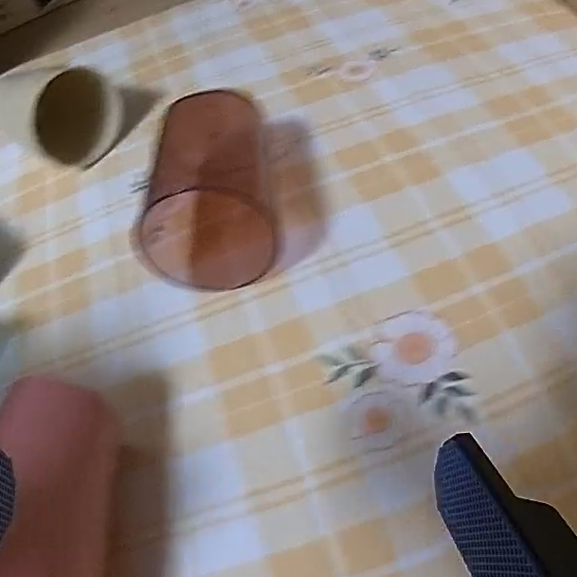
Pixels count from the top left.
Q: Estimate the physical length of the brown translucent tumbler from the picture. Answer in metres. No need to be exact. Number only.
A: 0.11
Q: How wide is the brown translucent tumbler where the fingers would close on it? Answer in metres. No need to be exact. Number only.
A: 0.06
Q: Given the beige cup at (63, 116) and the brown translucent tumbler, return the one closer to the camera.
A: brown translucent tumbler
